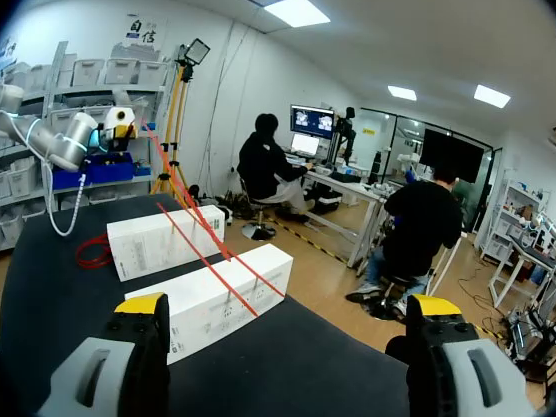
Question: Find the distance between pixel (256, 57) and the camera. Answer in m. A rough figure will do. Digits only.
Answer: 2.5

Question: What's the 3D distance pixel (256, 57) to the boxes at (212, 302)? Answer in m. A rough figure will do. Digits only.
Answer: 3.3

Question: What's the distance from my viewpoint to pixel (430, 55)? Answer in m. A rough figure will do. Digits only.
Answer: 1.6

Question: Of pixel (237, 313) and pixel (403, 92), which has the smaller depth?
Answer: pixel (237, 313)

